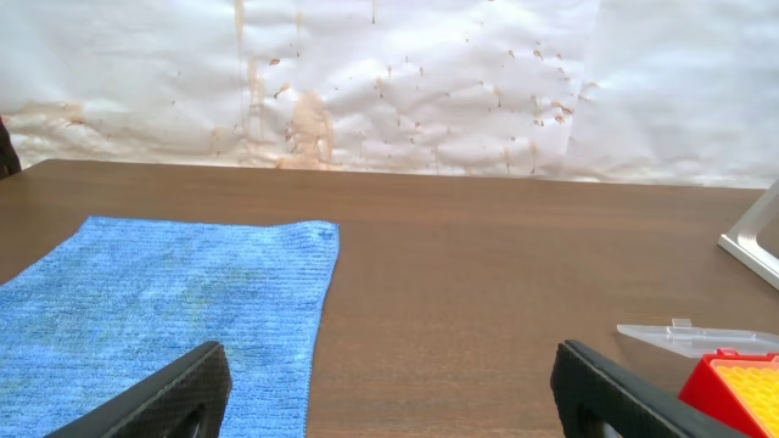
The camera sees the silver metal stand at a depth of 45 cm.
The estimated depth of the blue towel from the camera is 35 cm.
